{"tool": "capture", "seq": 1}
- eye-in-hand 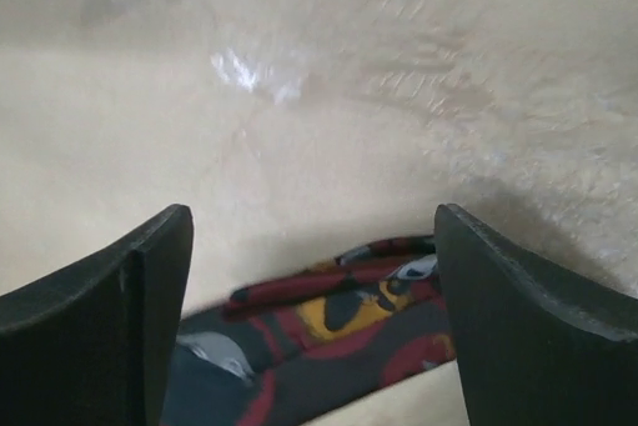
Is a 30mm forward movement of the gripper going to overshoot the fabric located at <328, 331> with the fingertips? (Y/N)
Y
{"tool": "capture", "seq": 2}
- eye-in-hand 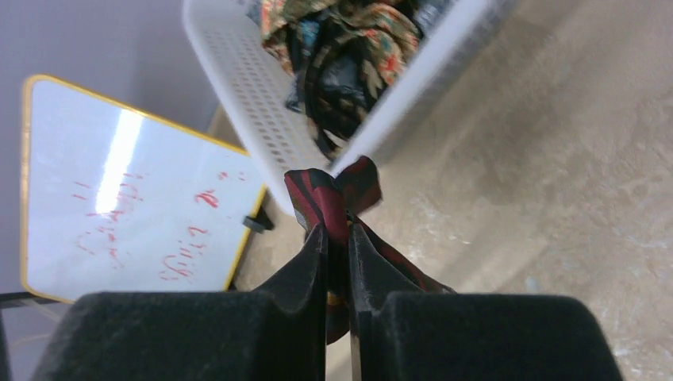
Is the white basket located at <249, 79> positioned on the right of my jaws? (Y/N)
N
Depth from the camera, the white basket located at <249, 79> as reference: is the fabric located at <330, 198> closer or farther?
closer
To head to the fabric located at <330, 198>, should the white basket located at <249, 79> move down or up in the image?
down
